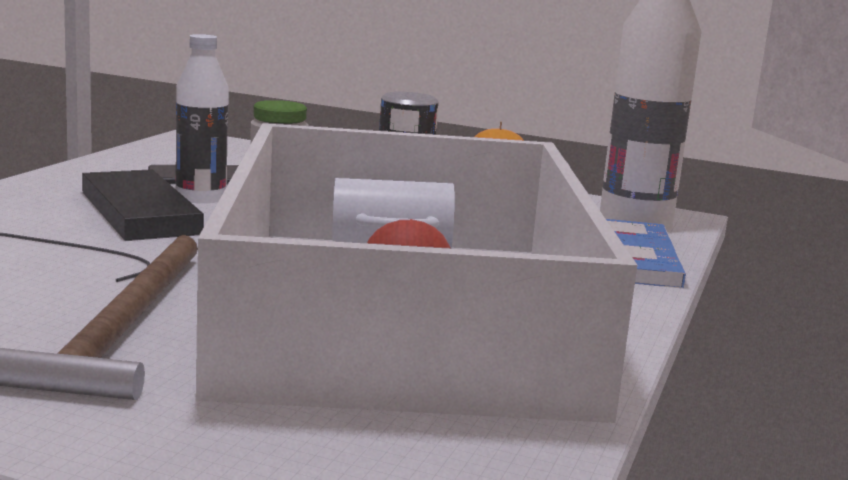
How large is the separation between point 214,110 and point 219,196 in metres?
0.102

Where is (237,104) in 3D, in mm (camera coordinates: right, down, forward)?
(-1020, -741, 5956)

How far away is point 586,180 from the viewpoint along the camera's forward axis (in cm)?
485.1

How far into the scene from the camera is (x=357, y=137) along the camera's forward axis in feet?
3.645

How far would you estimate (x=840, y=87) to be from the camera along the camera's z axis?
5.702 meters

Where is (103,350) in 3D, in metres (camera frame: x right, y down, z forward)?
(-0.238, 0.082, 0.809)

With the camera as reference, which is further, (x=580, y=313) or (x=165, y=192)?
(x=165, y=192)

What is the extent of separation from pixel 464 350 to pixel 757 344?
2.502m

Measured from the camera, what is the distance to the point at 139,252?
1.067 meters

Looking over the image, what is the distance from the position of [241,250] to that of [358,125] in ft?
16.259

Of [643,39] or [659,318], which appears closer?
[659,318]

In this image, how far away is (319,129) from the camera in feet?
3.633

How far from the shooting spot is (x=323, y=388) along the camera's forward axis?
0.769 metres

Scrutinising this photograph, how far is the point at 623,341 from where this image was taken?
2.512ft

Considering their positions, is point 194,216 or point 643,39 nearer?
point 194,216

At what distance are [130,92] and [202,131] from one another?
5.077 metres

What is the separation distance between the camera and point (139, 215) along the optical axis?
43.39 inches

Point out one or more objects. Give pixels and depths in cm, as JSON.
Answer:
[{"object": "mug", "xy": [388, 205], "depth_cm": 102.2}, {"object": "bottle", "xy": [202, 124], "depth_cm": 122.2}]
